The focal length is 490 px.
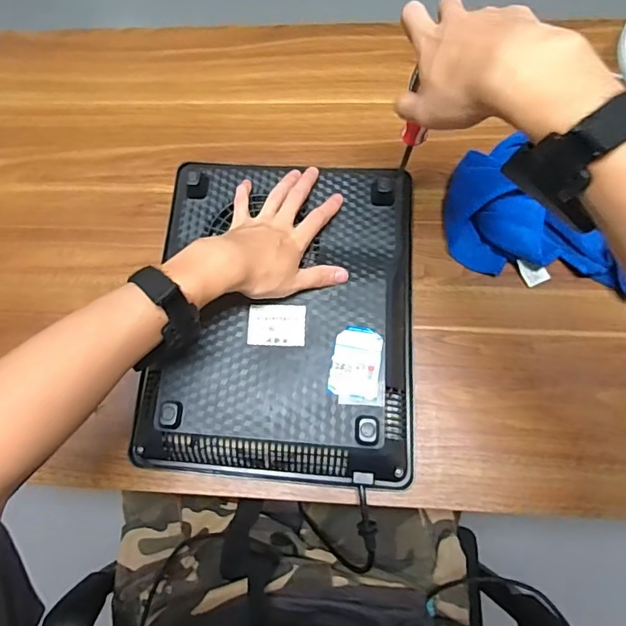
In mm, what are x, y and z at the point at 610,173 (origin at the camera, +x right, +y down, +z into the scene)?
(154, -73, 265)

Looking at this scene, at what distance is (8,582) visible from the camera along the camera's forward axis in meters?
0.283

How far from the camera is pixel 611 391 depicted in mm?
514

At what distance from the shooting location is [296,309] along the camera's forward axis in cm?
48.5

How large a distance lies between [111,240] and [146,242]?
0.143ft

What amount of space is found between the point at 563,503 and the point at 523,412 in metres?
0.086

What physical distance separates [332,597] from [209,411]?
29.5cm

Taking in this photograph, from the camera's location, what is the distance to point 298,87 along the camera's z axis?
2.086ft

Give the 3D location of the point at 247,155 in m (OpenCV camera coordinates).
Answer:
(-0.084, -0.199, 0.606)

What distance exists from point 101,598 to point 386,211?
573mm

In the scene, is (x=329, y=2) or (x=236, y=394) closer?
(x=236, y=394)

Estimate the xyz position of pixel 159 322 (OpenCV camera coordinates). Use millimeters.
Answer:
(-116, 7, 364)

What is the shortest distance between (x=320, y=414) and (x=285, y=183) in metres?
0.239

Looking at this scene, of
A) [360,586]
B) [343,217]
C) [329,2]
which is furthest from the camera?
[329,2]

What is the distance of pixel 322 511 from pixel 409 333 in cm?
31.5

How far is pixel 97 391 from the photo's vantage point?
1.094 feet

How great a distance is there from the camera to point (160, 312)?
36.2 centimetres

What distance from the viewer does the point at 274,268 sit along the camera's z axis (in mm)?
444

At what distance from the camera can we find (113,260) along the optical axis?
559 millimetres

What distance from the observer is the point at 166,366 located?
0.468 m

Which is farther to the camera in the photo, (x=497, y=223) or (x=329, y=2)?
(x=329, y=2)

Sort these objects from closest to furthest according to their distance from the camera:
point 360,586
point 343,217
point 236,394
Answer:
point 236,394
point 343,217
point 360,586
